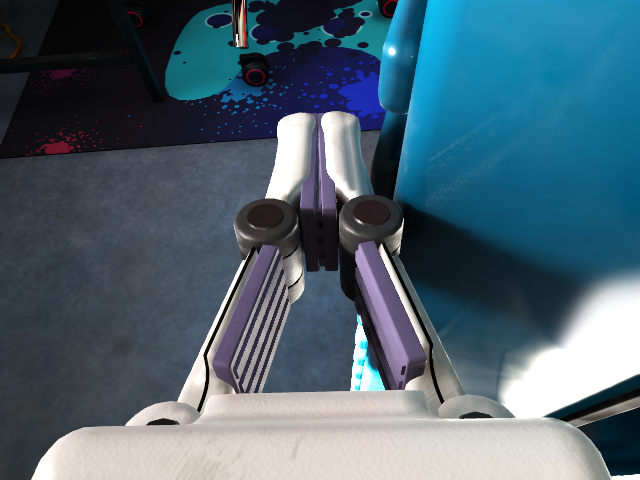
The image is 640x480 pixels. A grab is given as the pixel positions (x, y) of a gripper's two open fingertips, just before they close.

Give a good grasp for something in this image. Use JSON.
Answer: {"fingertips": [[237, 64], [274, 72]]}

